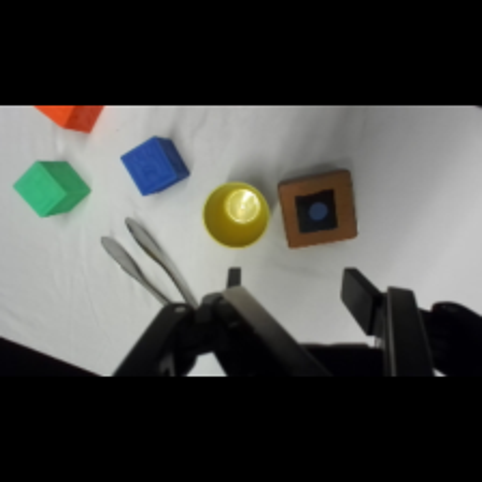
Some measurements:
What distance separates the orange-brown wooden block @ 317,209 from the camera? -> 330 mm.
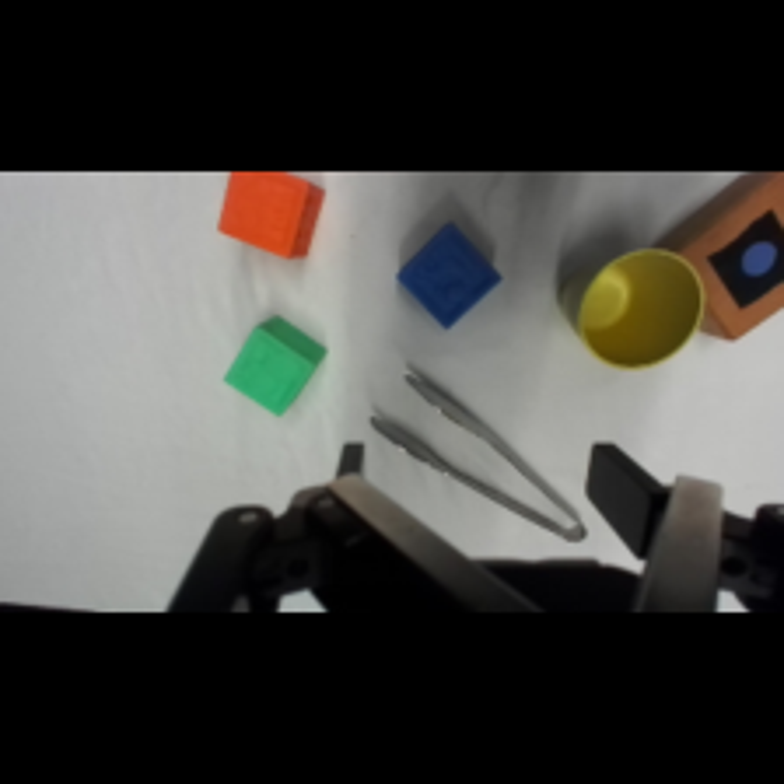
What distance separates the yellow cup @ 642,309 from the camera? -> 331 mm.
